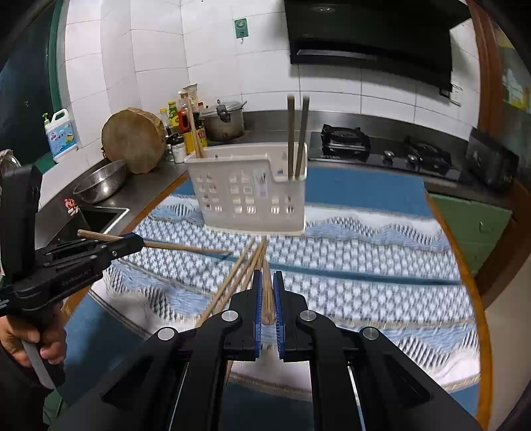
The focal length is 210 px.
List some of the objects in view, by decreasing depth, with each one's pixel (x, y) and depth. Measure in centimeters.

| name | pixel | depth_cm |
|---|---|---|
| metal cooking pot | [224, 120] | 82.2 |
| black gas stove | [345, 145] | 74.3 |
| round wooden cutting board | [135, 136] | 64.9 |
| metal bowl | [105, 181] | 57.8 |
| white plastic basket | [244, 188] | 30.8 |
| blue patterned tablecloth | [372, 250] | 29.9 |

